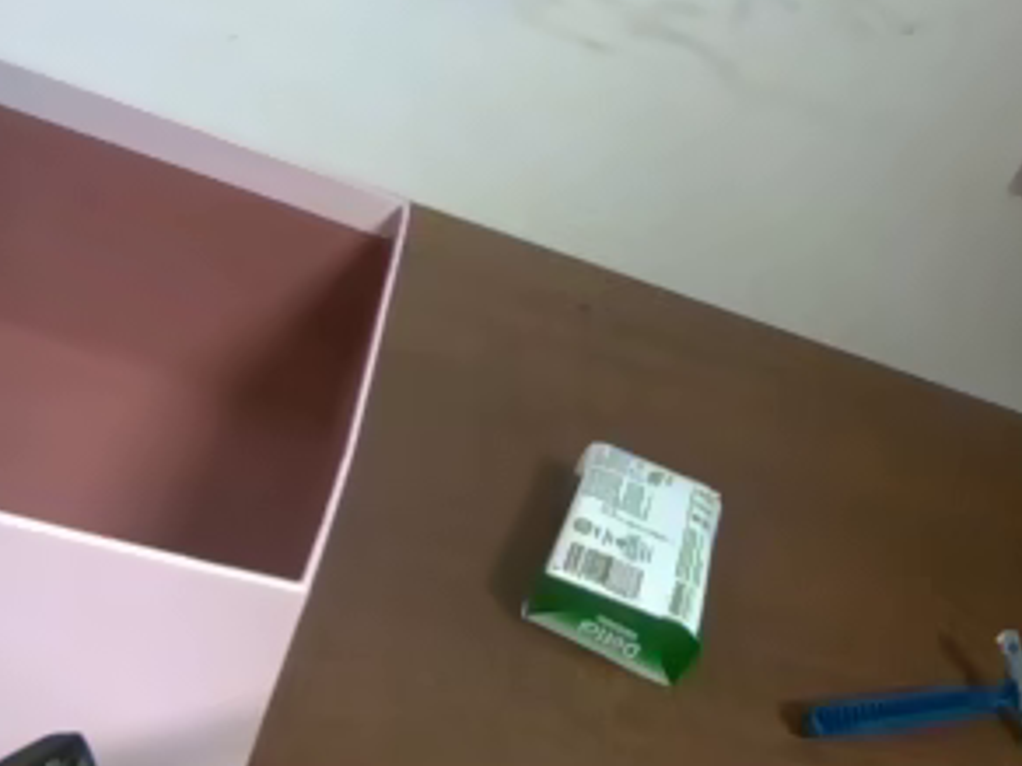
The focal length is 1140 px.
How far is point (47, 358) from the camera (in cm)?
37.8
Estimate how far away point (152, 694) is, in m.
0.229
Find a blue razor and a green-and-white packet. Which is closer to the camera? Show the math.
Blue razor: at (936, 701), depth: about 41.4 cm
Green-and-white packet: at (635, 568), depth: about 37.2 cm
Compare the depths: 37.2 < 41.4
Answer: green-and-white packet
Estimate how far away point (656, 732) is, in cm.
35.3
